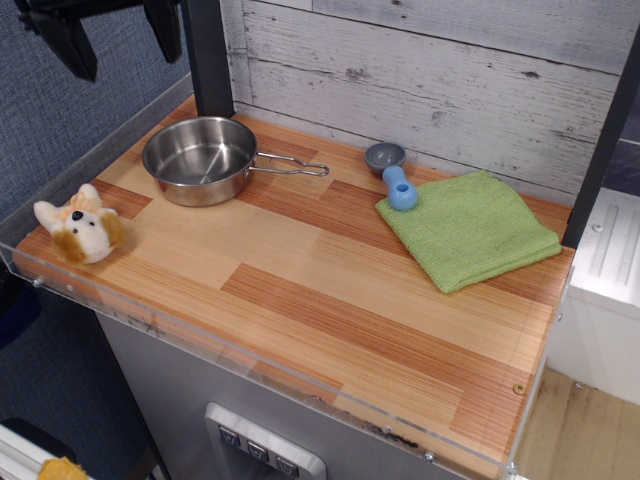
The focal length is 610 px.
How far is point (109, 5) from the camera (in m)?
0.357
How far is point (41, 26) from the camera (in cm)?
34.9
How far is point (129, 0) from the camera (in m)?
0.356
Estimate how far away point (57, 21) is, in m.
0.349
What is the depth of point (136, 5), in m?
0.359
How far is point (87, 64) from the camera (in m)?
0.381
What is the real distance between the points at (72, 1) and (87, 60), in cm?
3.8
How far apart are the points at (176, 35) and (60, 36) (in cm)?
6.6
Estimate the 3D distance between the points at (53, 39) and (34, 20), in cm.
1.4
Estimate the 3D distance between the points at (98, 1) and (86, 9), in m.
0.009
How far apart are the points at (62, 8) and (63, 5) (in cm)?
0.2
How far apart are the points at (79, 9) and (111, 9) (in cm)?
1.8
